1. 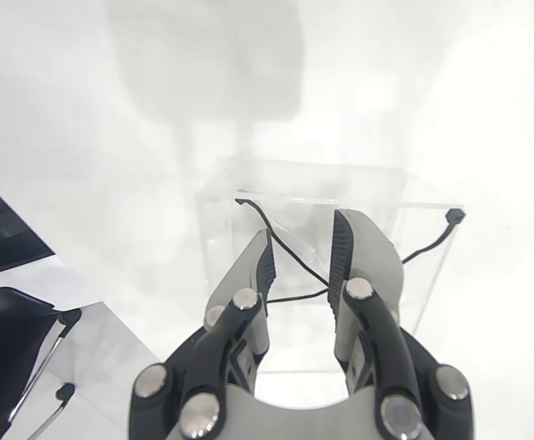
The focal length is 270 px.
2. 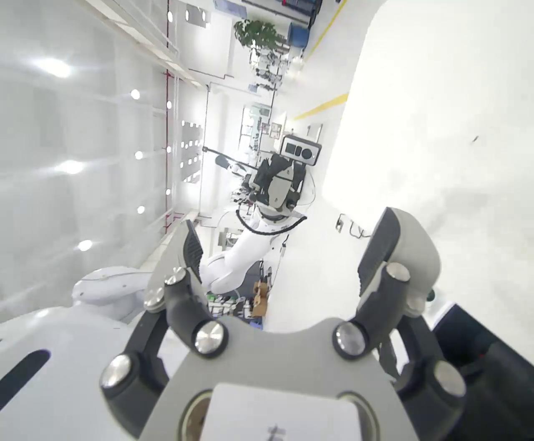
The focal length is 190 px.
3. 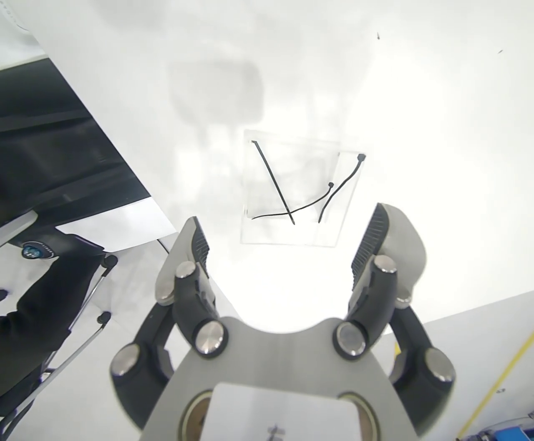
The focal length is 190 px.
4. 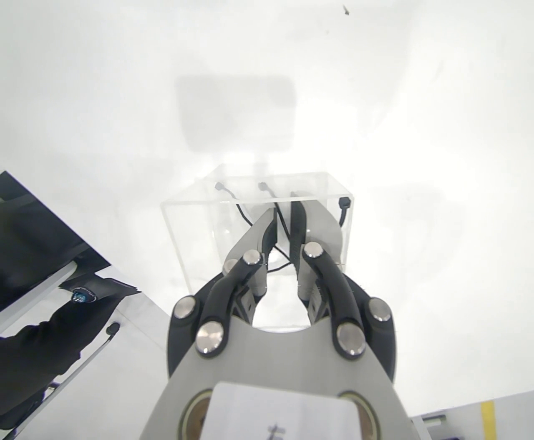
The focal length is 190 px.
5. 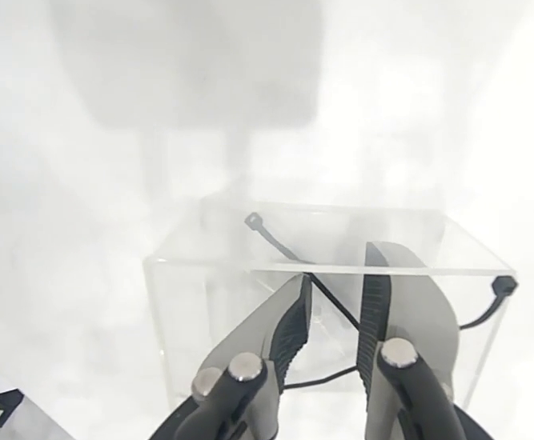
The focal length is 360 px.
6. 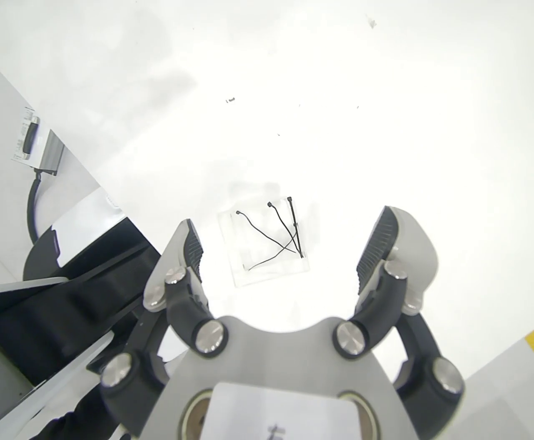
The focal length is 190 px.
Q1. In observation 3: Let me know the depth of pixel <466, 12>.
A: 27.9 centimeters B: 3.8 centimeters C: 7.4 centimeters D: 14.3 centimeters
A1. D

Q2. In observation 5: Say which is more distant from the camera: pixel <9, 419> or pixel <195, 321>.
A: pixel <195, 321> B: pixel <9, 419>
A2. B

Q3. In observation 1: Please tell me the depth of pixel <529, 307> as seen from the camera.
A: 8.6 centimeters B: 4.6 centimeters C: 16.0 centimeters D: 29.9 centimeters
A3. C

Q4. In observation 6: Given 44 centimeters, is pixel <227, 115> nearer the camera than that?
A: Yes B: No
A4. A

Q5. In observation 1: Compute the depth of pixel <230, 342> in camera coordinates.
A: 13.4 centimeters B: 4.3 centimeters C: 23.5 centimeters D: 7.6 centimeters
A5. D

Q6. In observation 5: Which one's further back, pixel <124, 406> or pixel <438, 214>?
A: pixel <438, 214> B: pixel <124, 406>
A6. B

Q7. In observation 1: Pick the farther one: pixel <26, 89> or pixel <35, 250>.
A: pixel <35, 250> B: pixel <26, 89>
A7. A

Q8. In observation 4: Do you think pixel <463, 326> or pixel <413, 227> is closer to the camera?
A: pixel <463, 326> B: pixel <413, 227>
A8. B

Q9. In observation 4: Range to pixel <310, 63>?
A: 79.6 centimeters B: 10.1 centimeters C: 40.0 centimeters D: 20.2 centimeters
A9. B

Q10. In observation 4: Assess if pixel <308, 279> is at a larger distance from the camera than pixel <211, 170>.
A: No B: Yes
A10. A

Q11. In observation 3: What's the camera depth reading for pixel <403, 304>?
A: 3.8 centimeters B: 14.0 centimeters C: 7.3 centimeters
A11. C

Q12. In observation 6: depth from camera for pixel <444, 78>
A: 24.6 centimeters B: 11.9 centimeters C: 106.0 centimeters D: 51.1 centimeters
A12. A

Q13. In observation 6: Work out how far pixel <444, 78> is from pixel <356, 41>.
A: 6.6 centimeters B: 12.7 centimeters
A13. B

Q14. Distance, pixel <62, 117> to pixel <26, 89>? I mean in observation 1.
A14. 1.4 centimeters

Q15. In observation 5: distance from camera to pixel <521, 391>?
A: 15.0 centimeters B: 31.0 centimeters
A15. A

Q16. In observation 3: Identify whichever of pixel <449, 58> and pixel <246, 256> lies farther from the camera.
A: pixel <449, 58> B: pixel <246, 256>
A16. B

